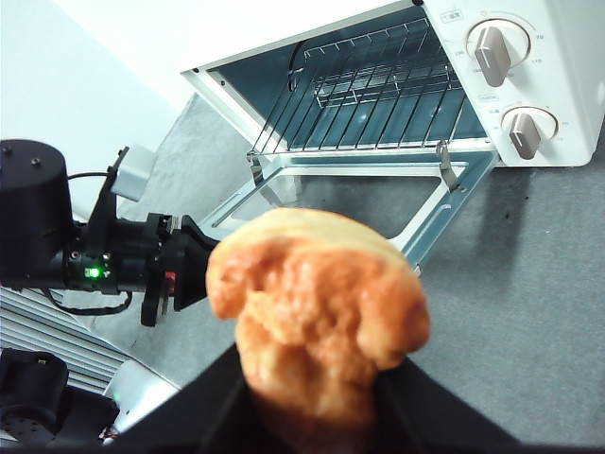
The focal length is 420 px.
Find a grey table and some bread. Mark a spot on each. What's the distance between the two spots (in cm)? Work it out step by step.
Grey table: pixel (529, 313), depth: about 31.5 cm
Bread: pixel (317, 313), depth: about 7.8 cm
Gap across the image: about 16.8 cm
Depth gap = 31.5 - 7.8 = 23.7 cm
Distance = sqrt(gap across the image^2 + depth gap^2) = sqrt(16.8^2 + 23.7^2) = 29.1 cm
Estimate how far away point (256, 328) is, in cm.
8.3
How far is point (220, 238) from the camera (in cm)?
49.7
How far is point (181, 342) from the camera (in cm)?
53.7
